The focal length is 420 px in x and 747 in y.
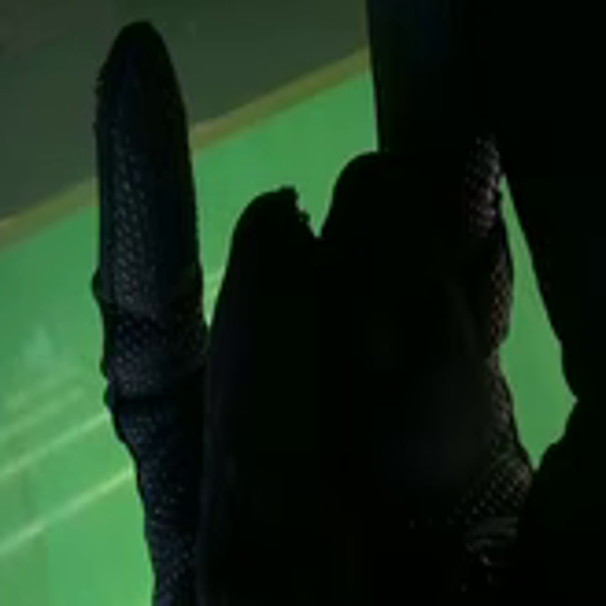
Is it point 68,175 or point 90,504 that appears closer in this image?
point 68,175

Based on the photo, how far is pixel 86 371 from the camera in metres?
0.796

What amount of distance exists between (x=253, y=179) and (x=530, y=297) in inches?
25.76

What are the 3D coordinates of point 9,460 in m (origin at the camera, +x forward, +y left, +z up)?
(0.790, 0.542, -0.163)

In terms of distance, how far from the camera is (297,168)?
0.830 m

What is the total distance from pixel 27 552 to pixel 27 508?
0.165 feet

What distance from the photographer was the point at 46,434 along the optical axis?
79.7 centimetres

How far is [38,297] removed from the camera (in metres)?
0.768

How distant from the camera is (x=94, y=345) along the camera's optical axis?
2.604 ft

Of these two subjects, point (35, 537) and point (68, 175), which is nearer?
point (68, 175)

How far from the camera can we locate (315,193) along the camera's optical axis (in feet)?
2.772

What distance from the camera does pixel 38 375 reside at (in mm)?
783

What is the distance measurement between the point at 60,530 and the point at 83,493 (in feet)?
0.192

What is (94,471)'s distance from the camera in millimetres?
818

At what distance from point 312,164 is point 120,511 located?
0.541 meters

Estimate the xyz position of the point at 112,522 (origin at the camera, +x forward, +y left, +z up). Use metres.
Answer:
(0.835, 0.373, -0.243)

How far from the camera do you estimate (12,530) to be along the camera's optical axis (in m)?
0.803

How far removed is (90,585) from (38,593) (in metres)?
0.092

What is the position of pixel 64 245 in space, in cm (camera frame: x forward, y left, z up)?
(76.5, 42.9, 5.9)

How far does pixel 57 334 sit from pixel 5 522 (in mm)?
226
